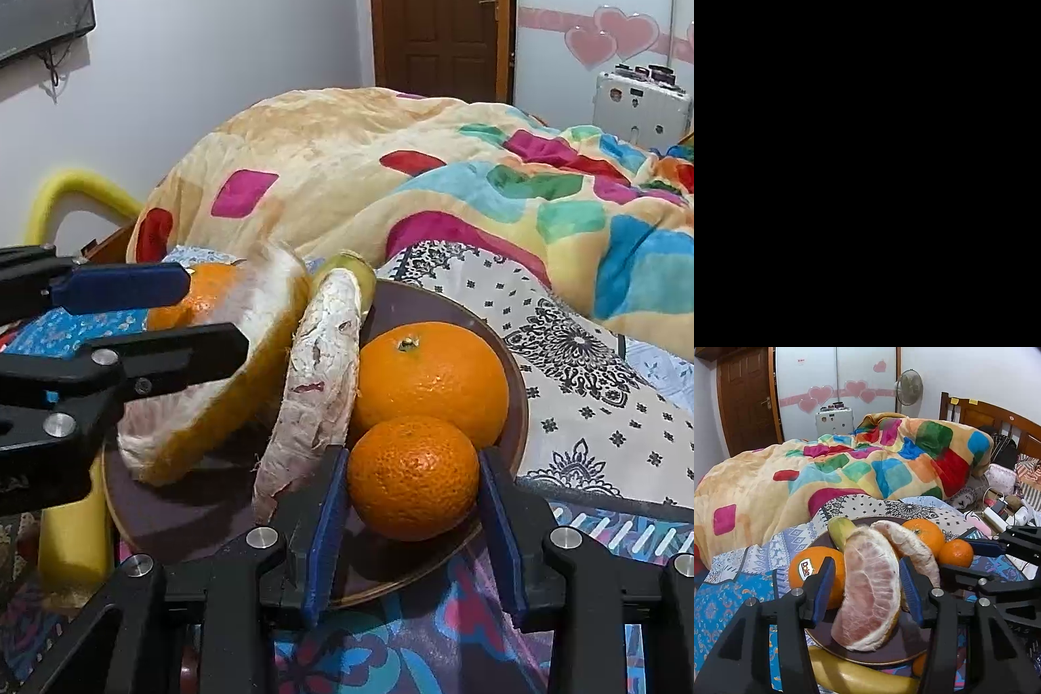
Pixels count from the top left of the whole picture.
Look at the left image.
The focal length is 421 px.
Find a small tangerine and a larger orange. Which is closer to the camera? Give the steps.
Small tangerine: at (413, 478), depth ~ 9.9 cm
Larger orange: at (431, 377), depth ~ 13.8 cm
Comparison: 9.9 < 13.8
Answer: small tangerine
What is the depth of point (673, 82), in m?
1.06
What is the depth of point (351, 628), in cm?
12.0
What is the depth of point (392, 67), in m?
2.15
